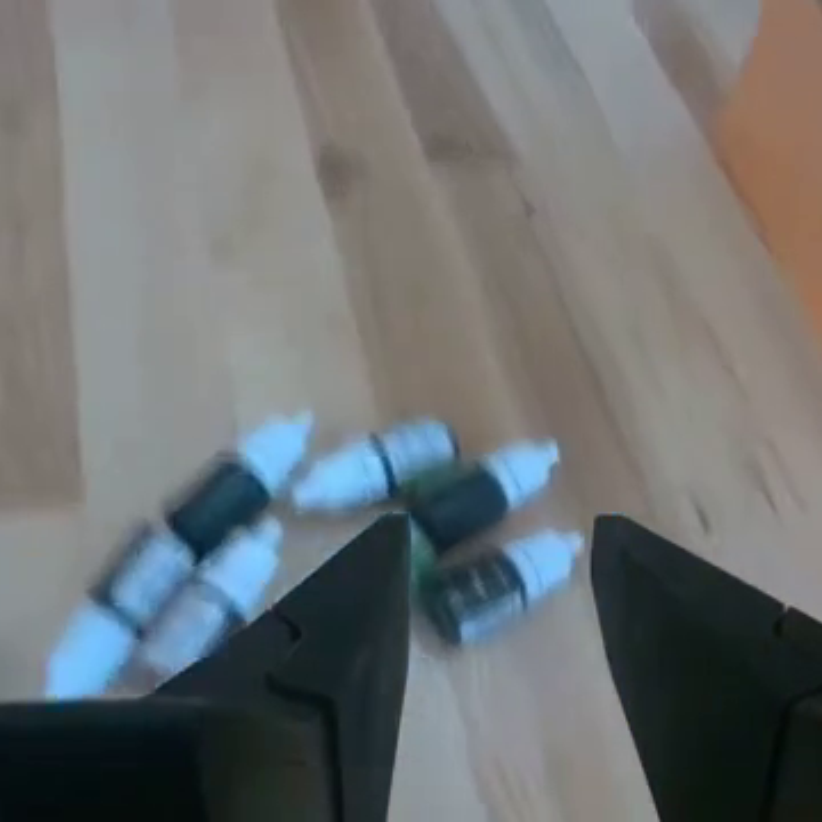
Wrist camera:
The true width of the small dark food coloring vial at <487, 590> is 0.018 meters.
In camera coordinates, the white cap at <524, 464> has a depth of 0.218 meters.
The real-world length of the small dark food coloring vial at <487, 590> comes to approximately 0.044 meters.
From where the picture was taken, the small dark food coloring vial at <487, 590> is about 0.195 meters away.
